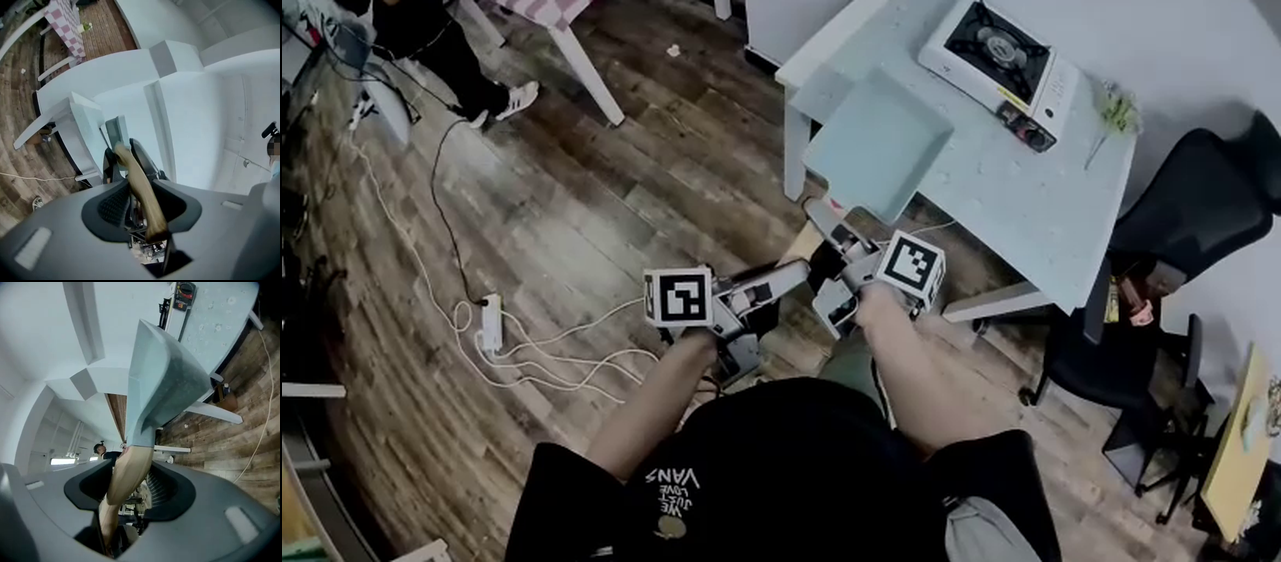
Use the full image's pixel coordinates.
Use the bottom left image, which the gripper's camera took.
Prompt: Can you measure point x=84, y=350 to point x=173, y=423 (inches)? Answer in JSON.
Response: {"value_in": 71.7}

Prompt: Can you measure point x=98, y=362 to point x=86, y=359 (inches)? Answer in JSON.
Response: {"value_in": 4.7}

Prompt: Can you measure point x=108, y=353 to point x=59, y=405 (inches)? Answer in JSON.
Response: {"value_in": 79.8}

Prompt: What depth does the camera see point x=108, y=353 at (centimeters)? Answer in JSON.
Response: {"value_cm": 65.4}

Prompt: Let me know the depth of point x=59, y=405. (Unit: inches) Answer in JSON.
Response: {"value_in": 60.9}

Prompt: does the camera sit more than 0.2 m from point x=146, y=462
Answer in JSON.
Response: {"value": false}

